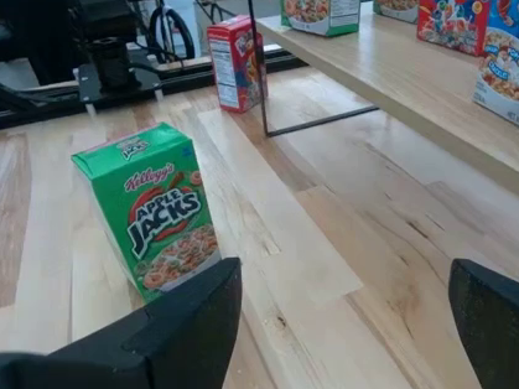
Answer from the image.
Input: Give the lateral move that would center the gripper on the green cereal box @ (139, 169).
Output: Left: 12.5 centimetres.
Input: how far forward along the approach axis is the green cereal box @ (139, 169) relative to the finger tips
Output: 16.1 centimetres.
